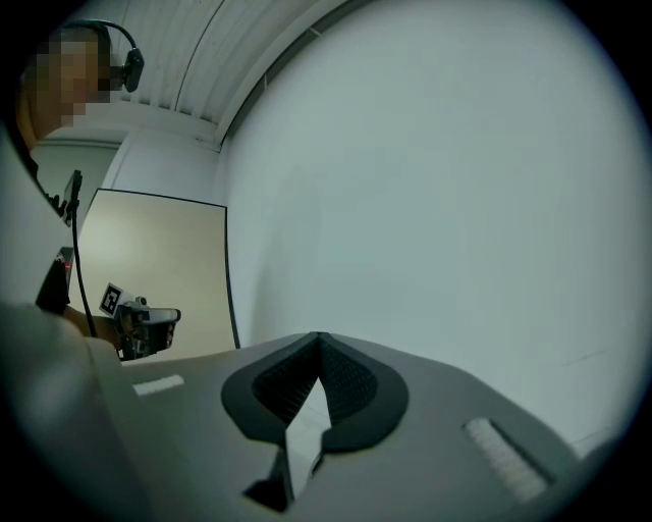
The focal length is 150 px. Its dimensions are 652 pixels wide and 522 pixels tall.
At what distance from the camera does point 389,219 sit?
268 millimetres

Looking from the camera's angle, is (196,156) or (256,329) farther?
(196,156)

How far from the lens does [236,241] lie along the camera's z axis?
30.89 inches

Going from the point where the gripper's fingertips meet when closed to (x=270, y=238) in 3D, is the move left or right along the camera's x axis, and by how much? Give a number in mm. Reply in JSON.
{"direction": "left", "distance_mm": 179}

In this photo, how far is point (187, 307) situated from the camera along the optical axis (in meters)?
0.61

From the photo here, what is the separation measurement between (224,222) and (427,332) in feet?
3.76

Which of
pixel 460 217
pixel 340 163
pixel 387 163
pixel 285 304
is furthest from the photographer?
pixel 285 304

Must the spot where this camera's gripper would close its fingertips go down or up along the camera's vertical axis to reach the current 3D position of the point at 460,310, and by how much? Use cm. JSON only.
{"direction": "down", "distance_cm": 2.8}

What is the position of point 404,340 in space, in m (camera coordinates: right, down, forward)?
(0.147, 0.146, 0.235)

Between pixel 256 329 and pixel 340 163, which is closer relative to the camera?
pixel 340 163

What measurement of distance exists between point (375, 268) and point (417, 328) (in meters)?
0.13

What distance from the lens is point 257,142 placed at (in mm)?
749

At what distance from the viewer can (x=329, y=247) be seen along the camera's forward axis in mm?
361

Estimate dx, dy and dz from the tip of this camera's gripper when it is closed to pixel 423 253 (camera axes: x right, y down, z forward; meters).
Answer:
(0.174, -0.060, 0.121)

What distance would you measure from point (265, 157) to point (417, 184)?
69.1 centimetres

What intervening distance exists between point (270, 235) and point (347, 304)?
1.237 feet

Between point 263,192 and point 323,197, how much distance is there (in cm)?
36.7

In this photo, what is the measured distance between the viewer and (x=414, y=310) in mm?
231

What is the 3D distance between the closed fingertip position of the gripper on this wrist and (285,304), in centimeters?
38.3

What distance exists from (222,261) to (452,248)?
102.2 centimetres

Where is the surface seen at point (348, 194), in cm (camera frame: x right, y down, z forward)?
(6.1, -14.3, 33.1)

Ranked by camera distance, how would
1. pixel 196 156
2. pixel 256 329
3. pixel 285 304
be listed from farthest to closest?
1. pixel 196 156
2. pixel 256 329
3. pixel 285 304

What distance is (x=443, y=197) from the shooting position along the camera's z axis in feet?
0.67

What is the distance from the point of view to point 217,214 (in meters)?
0.90

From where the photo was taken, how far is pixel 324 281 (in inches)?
14.37

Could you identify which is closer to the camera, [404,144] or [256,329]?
[404,144]

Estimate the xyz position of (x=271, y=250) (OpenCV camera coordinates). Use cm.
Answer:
(-17.8, -2.6, 53.3)
